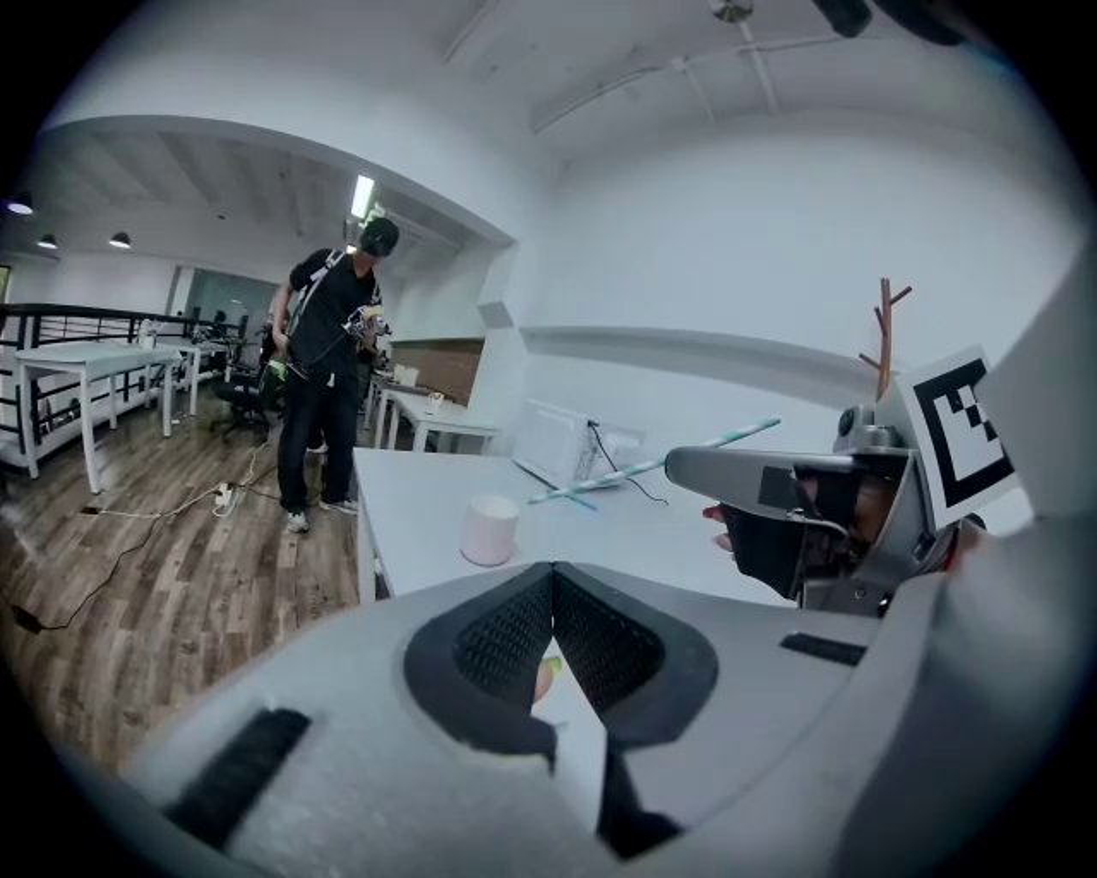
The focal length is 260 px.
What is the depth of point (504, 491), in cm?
70.0
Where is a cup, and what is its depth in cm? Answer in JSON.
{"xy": [489, 532], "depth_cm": 36.2}
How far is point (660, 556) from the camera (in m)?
0.552
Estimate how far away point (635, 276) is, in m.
1.215
